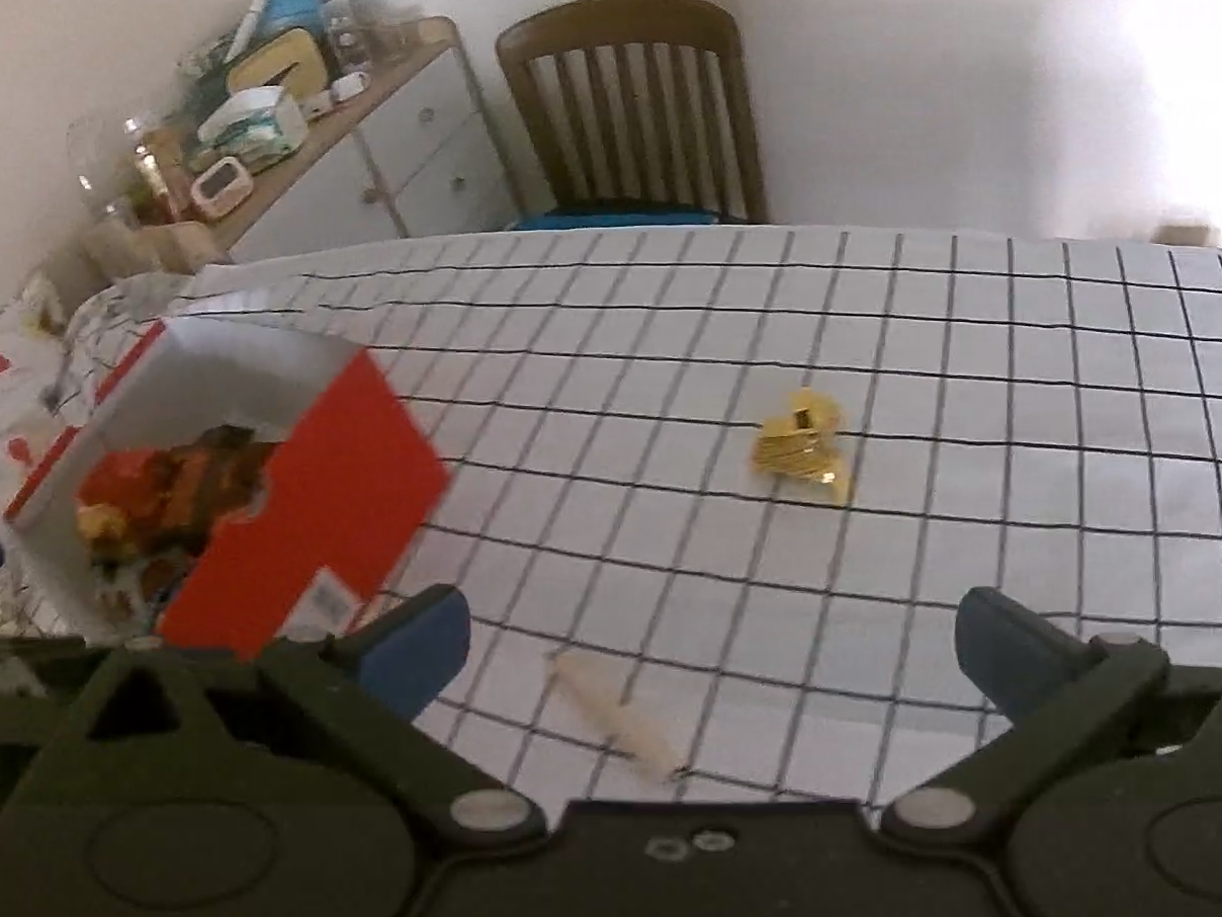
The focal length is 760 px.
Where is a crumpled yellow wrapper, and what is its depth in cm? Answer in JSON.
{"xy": [801, 448], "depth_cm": 34.8}
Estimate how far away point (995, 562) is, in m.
0.32
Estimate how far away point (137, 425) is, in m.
0.44
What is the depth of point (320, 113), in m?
0.93
